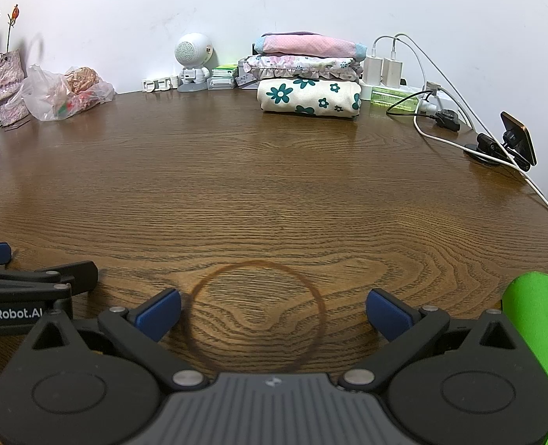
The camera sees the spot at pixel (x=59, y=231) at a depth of 204 millimetres.
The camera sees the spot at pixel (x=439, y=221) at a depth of 214 millimetres.
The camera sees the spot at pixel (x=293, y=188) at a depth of 251 millimetres.
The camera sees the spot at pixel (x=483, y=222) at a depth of 212 millimetres.
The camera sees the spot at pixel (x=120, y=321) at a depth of 76 millimetres.
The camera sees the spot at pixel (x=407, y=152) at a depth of 318 millimetres.
